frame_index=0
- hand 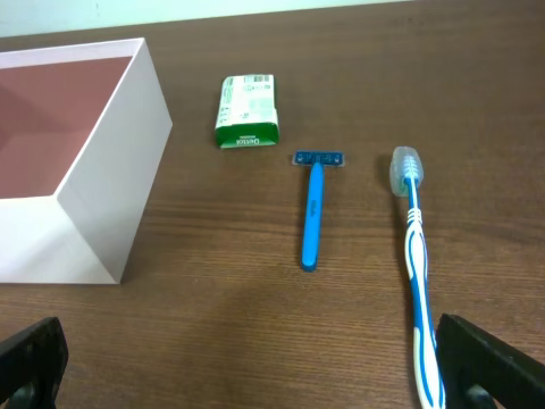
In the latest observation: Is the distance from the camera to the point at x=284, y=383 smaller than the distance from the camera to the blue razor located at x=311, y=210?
yes
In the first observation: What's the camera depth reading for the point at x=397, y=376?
roughly 0.207 metres
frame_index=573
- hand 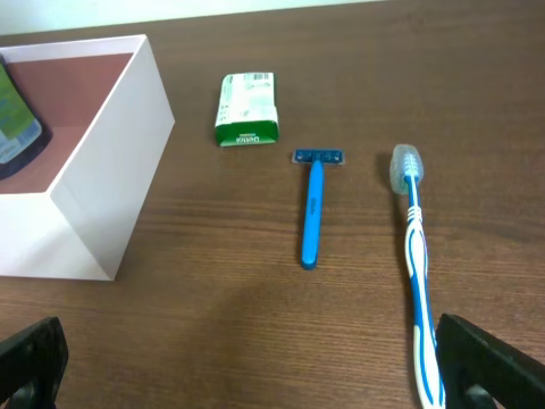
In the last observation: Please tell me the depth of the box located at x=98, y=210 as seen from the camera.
roughly 0.232 metres
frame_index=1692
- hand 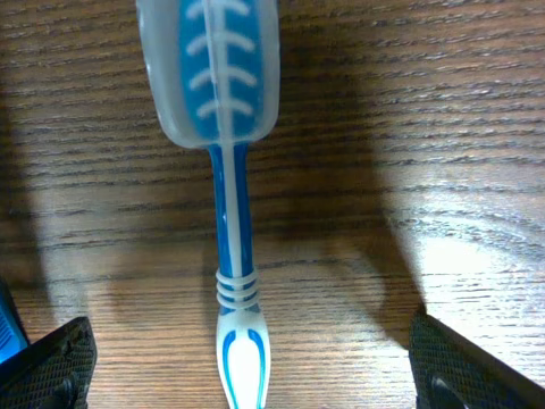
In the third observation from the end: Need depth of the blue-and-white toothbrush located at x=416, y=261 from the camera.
roughly 0.239 metres
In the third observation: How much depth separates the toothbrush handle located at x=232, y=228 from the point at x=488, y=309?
roughly 0.030 metres
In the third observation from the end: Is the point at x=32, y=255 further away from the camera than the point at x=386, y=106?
no
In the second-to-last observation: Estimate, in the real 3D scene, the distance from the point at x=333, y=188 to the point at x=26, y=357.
roughly 0.253 metres
